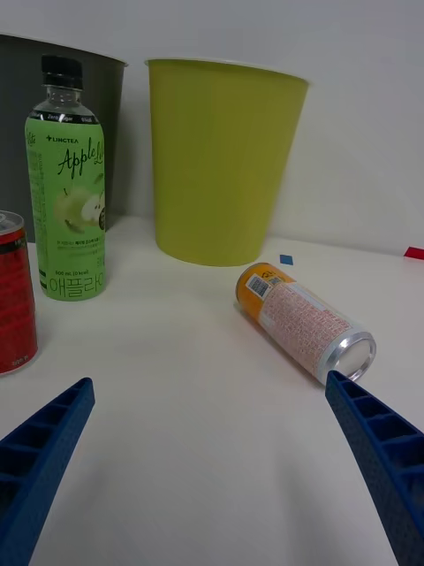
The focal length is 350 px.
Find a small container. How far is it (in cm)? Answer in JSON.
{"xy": [301, 323], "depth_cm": 27.4}
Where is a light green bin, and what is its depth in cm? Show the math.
Location: (222, 169)
Edge pixels: (204, 265), (228, 63)
Size in the image = √((228 − 204)² + (265 − 63)²) = 203 px
Actual size ≈ 22.8 cm
Depth = focal length × actual size ÷ size in the image = 350 × 22.8 ÷ 203 = 39.3 cm
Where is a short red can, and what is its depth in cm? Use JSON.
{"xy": [13, 301], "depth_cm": 22.1}
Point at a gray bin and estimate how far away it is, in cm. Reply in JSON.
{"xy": [18, 133], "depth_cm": 38.9}
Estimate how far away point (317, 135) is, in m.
0.536
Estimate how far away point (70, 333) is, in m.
0.293
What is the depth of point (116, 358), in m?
0.272
